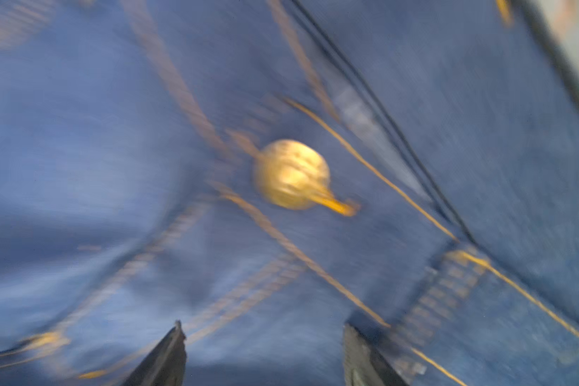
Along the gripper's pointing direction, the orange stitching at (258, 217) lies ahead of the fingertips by 1.1 in.
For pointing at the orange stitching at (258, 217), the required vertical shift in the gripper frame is up.
